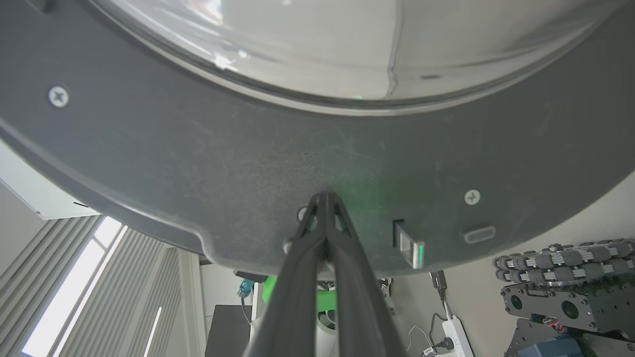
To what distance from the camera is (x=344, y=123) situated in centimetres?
11.0

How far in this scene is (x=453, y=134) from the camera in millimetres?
111

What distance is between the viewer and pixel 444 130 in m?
0.11

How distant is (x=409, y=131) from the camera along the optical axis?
4.34 inches
